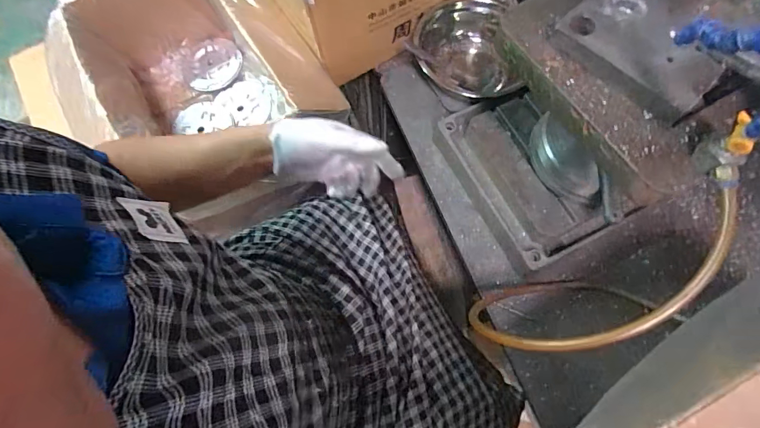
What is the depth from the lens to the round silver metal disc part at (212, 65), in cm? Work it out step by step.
Edge pixels: (183, 67), (242, 67)
Physical span across the view: about 13.5 cm
Span in pixels = 242 - 183 = 59 px
Focal length: about 400 px
Distance = focal length * physical span / span in pixels = 400 * 13.5 / 59 = 91.5 cm
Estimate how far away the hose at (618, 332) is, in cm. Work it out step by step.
Edge pixels: (470, 326), (736, 207)
Physical span across the view: about 35.8 cm
Span in pixels = sqrt((736 - 470)^2 + (326 - 207)^2) = 291 px
Distance = focal length * physical span / span in pixels = 400 * 35.8 / 291 = 49.2 cm
